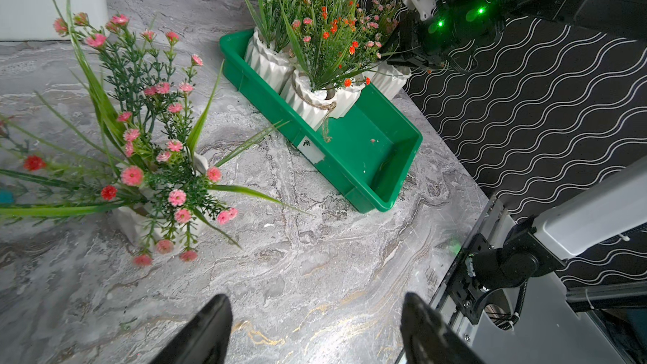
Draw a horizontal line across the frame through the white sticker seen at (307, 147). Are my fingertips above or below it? Below.
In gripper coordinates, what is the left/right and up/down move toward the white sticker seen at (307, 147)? 0.7 in left, 2.4 in down.
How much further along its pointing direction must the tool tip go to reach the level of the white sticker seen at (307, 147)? 12.5 in forward.
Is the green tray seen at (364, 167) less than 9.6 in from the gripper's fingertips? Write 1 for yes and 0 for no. 0
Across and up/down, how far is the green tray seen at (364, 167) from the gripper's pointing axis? 3.8 in right, 4.9 in down.
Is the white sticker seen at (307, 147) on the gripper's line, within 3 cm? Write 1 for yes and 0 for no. 0
